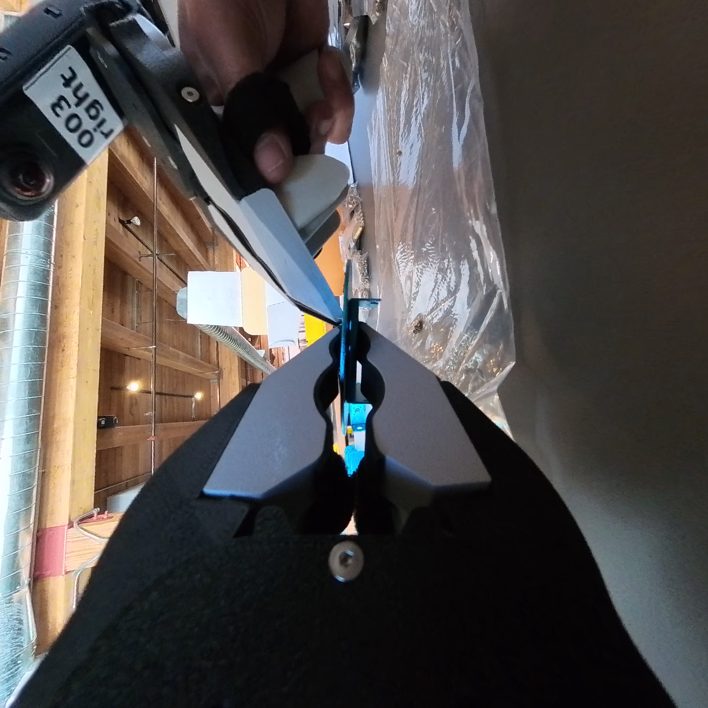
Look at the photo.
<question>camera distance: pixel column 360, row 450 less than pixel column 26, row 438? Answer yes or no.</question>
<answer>yes</answer>
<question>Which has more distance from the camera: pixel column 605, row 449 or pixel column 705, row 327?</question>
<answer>Of pixel column 705, row 327 and pixel column 605, row 449, the one with the larger depth is pixel column 605, row 449.</answer>
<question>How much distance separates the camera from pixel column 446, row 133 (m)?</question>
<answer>The picture puts pixel column 446, row 133 at a depth of 0.145 metres.</answer>
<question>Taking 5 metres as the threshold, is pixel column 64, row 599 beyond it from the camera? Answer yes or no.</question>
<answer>no</answer>
